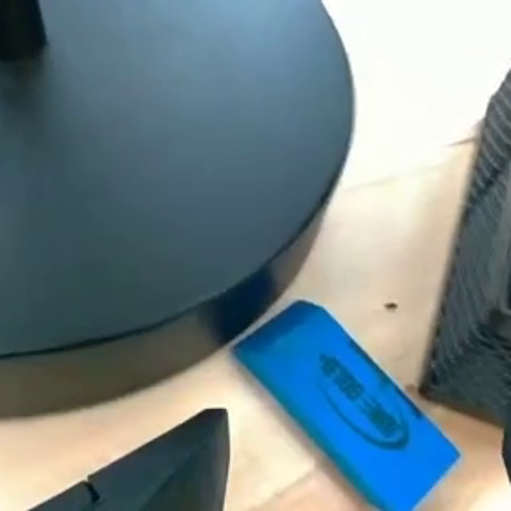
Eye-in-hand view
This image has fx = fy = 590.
Teleop here, how wide is the small flat blue rectangular block near column 345, row 404 so I can set the jaws? In m, please. 0.021 metres
If you measured the small flat blue rectangular block near column 345, row 404 with a tape, what would you get along its longest side? In m, please. 0.048 metres
What's the distance from my viewpoint to the small flat blue rectangular block near column 345, row 404? In m, please. 0.120 metres
